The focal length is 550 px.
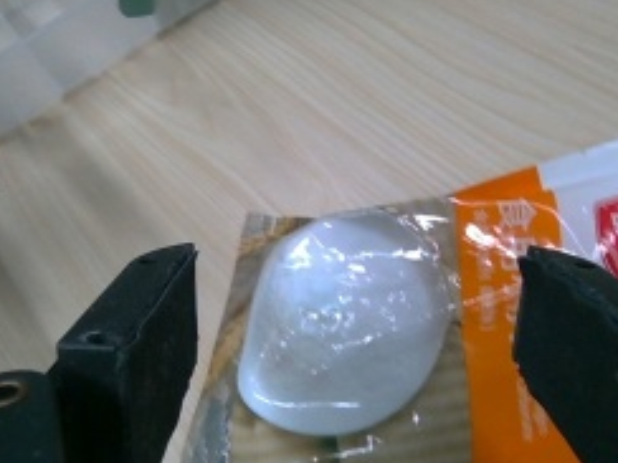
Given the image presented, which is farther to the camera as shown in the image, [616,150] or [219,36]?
[219,36]

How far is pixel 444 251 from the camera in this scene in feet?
0.685

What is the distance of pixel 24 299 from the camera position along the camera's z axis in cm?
27.2

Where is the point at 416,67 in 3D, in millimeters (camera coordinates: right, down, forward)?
(63, -96, 324)

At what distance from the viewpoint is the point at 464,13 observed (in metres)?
0.344

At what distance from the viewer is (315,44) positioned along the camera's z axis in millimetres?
347

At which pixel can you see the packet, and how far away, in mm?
(376, 355), 195 mm

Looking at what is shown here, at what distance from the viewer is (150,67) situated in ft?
1.176

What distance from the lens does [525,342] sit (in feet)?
0.317

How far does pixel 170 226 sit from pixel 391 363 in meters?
0.145

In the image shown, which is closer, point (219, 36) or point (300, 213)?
point (300, 213)

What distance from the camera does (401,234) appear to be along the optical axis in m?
0.215

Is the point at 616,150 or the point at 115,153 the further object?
the point at 115,153

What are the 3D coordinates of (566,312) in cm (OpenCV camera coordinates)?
(3.9, 1.2, 8.5)

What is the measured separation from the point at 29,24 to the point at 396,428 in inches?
15.39

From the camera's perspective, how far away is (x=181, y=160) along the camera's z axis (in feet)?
1.014

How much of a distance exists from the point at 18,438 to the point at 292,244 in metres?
0.170

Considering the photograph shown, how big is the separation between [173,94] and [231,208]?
0.101 m
